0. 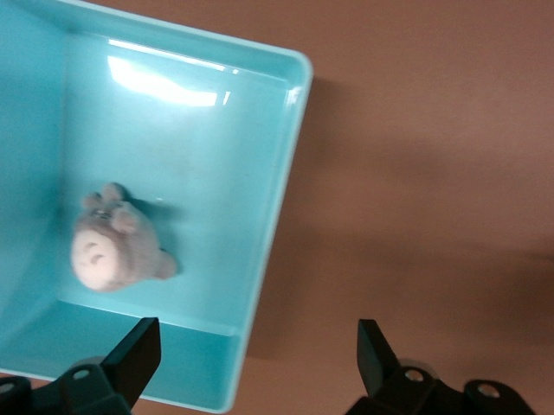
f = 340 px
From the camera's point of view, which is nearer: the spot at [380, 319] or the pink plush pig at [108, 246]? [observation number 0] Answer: pink plush pig at [108, 246]
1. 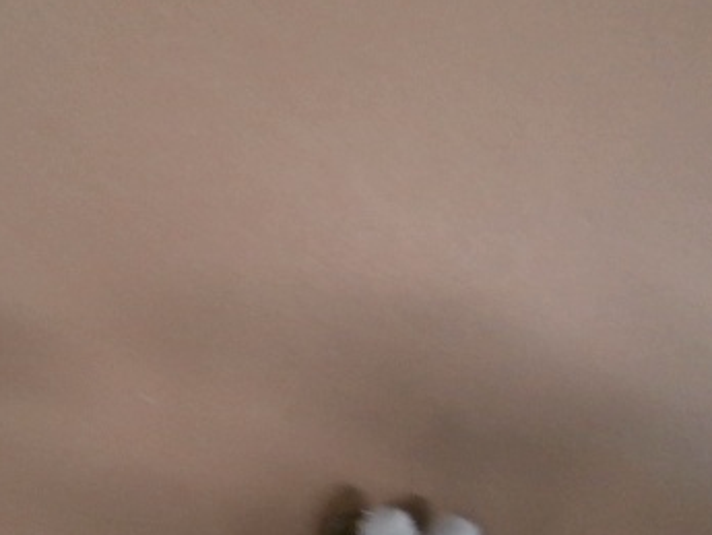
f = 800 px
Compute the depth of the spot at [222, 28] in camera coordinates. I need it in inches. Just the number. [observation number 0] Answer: 12.1
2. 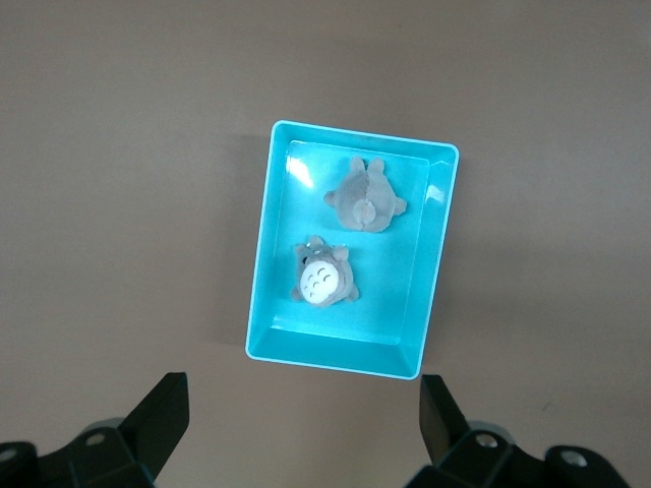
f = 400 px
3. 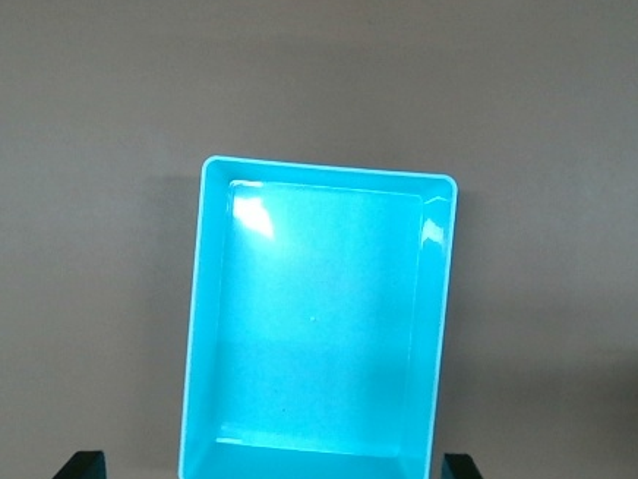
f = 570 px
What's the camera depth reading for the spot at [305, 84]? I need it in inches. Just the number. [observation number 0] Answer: 8.8
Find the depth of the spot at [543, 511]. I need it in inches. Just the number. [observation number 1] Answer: 14.1
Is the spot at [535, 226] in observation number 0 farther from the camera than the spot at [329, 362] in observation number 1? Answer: yes
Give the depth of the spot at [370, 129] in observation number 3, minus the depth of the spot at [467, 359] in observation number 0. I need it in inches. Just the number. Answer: 9.0
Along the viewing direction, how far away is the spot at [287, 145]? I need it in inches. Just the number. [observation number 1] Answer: 11.5
